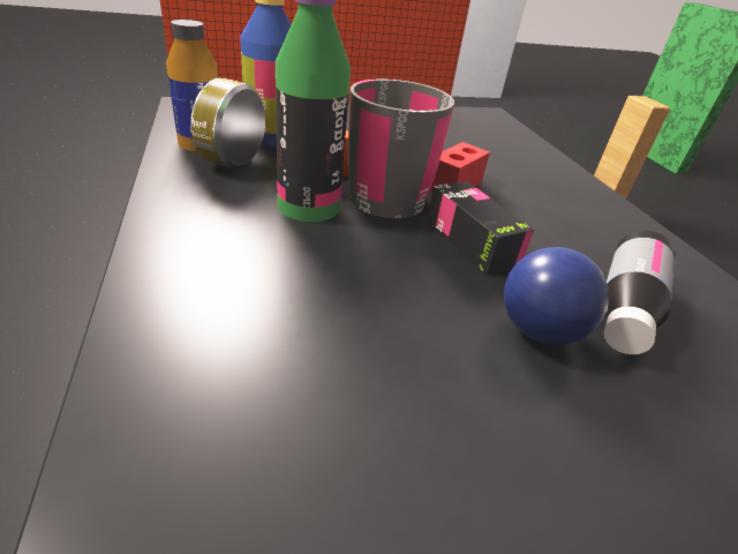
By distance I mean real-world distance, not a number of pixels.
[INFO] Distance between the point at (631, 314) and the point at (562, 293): 2.3 inches
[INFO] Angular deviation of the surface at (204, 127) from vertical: 12 degrees
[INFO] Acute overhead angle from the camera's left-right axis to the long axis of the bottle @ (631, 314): 59 degrees
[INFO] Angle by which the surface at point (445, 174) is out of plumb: 0 degrees
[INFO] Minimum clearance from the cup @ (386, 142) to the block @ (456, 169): 0.4 inches
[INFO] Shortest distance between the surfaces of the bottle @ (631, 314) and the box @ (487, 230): 2.6 inches
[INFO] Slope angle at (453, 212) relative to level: 90 degrees
